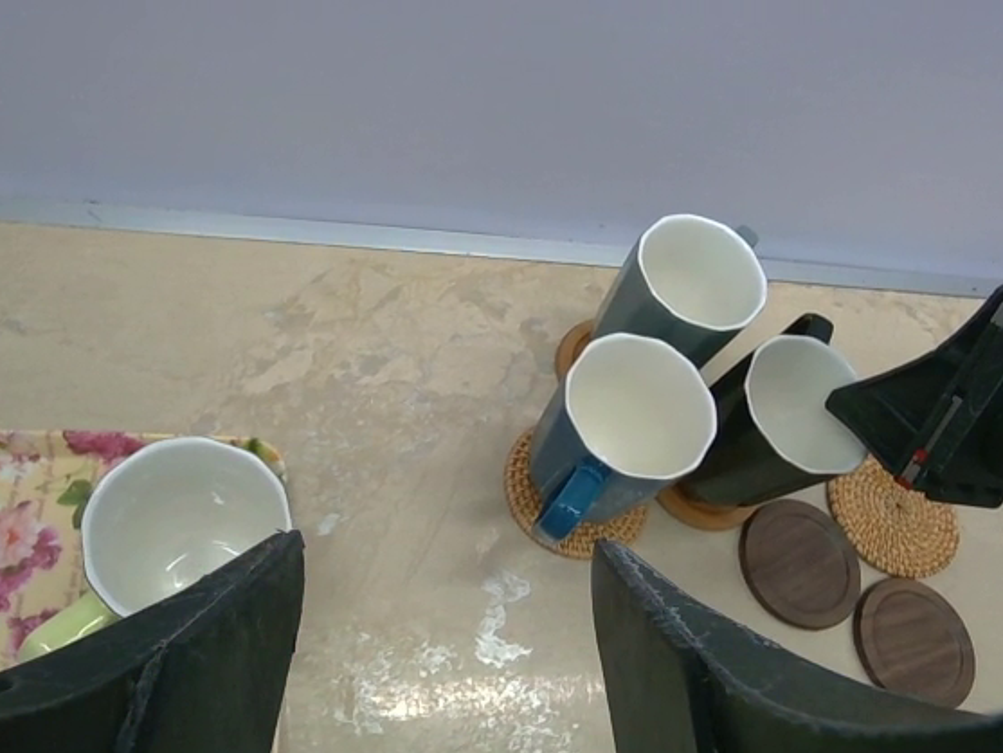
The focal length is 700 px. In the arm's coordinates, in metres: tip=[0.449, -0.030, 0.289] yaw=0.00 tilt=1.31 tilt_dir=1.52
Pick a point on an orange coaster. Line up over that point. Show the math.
Orange coaster: pixel (708, 517)
Where the gripper would land: (366, 699)
Offset right in the image: about 0.219 m
Offset up in the image: about 0.119 m
Image right, in the arm's axes = (cos(yaw), sin(yaw)) = (cos(0.00), sin(0.00)) = (1.000, 0.000)
Image up, in the arm's axes = (-sin(yaw), cos(yaw)) = (0.000, 1.000)
Move = offset right * image right + offset up * image up = 0.219 * (1.000, 0.000) + 0.119 * (0.000, 1.000) = (0.219, 0.119) m
Target = tip + move = (0.449, -0.030) + (0.219, 0.119) = (0.668, 0.089) m
Length of the move = sqrt(0.219^2 + 0.119^2) = 0.249 m
Lined up before the move (within 0.02 m)? 0.249 >= 0.02, so no
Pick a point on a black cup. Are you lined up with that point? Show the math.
Black cup: pixel (780, 442)
Where the gripper would land: (366, 699)
Offset right in the image: about 0.207 m
Offset up in the image: about 0.124 m
Image right, in the arm's axes = (cos(yaw), sin(yaw)) = (cos(0.00), sin(0.00)) = (1.000, 0.000)
Image up, in the arm's axes = (-sin(yaw), cos(yaw)) = (0.000, 1.000)
Move = offset right * image right + offset up * image up = 0.207 * (1.000, 0.000) + 0.124 * (0.000, 1.000) = (0.207, 0.124) m
Target = tip + move = (0.449, -0.030) + (0.207, 0.124) = (0.656, 0.094) m
Length of the move = sqrt(0.207^2 + 0.124^2) = 0.241 m
Lined up (within 0.02 m)? 0.241 >= 0.02, so no
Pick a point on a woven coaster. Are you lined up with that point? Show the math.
Woven coaster: pixel (519, 487)
Where the gripper would land: (366, 699)
Offset right in the image: about 0.088 m
Offset up in the image: about 0.131 m
Image right, in the arm's axes = (cos(yaw), sin(yaw)) = (cos(0.00), sin(0.00)) = (1.000, 0.000)
Image up, in the arm's axes = (-sin(yaw), cos(yaw)) = (0.000, 1.000)
Move = offset right * image right + offset up * image up = 0.088 * (1.000, 0.000) + 0.131 * (0.000, 1.000) = (0.088, 0.131) m
Target = tip + move = (0.449, -0.030) + (0.088, 0.131) = (0.537, 0.101) m
Length of the move = sqrt(0.088^2 + 0.131^2) = 0.158 m
Lined up (within 0.02 m)? 0.158 >= 0.02, so no
